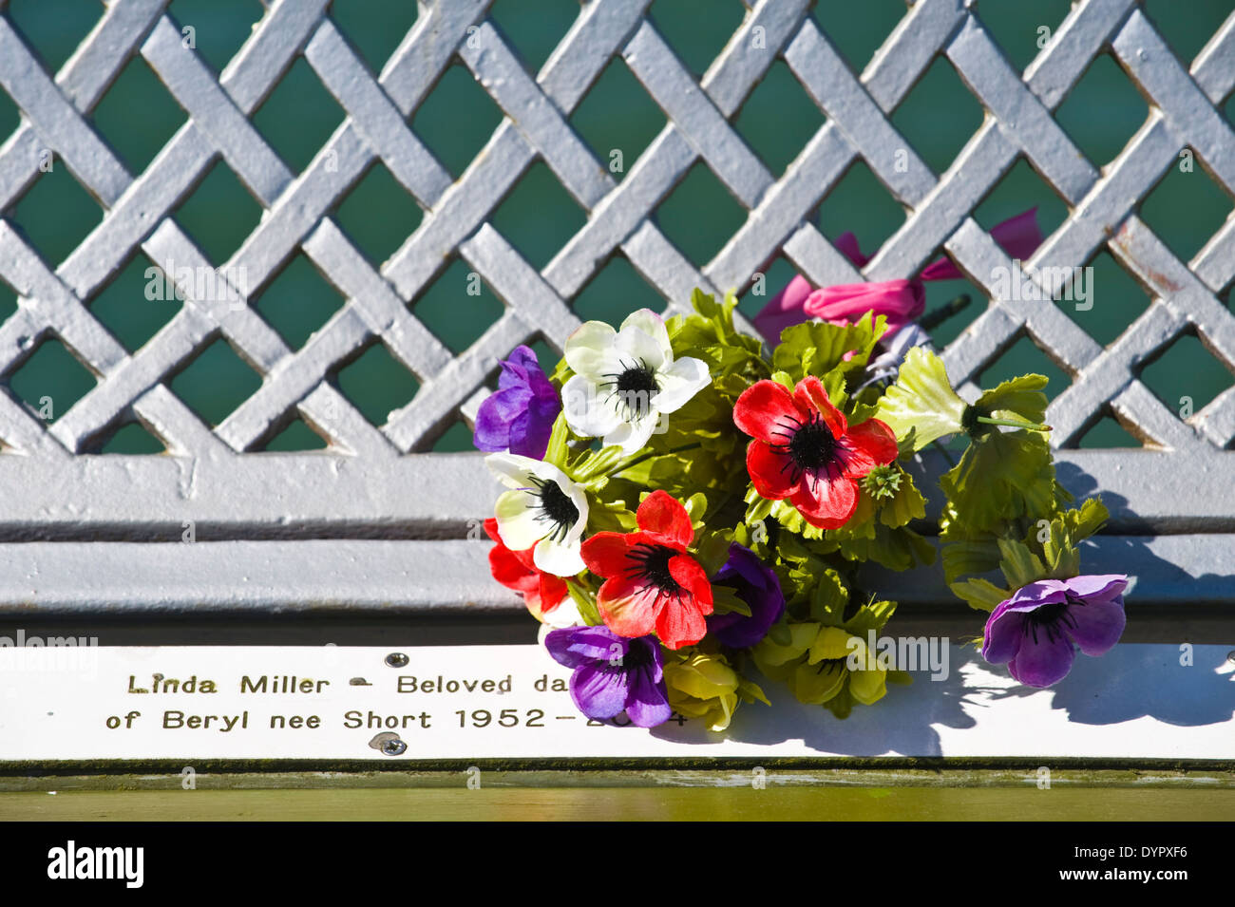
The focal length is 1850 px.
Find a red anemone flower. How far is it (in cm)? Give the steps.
Location: (809, 449)
Edge pixels: (740, 396), (857, 487)
Apparent size = sqrt((857 - 740)^2 + (487 - 396)^2) = 148 px
Physical size ≈ 5.0 cm
Distance = focal length * physical size / apparent size = 1850 * 5.0 / 148 = 62.5 cm
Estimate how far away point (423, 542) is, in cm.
72.5
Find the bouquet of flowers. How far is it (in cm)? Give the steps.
Location: (772, 508)
Edge pixels: (505, 494), (1098, 528)
Apparent size = sqrt((1098 - 505)^2 + (528 - 494)^2) = 594 px
Physical size ≈ 20.6 cm
Distance = focal length * physical size / apparent size = 1850 * 20.6 / 594 = 64.2 cm
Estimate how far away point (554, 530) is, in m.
0.636
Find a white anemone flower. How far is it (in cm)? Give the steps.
Location: (626, 380)
Edge pixels: (566, 417), (672, 350)
Apparent size = sqrt((672 - 566)^2 + (417 - 350)^2) = 125 px
Physical size ≈ 4.3 cm
Distance = focal length * physical size / apparent size = 1850 * 4.3 / 125 = 63.6 cm
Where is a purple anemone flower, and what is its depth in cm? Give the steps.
Location: (1054, 626)
Edge pixels: (983, 656), (1127, 586)
Apparent size = sqrt((1127 - 983)^2 + (656 - 586)^2) = 160 px
Physical size ≈ 5.5 cm
Distance = focal length * physical size / apparent size = 1850 * 5.5 / 160 = 63.6 cm
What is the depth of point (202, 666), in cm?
69.0
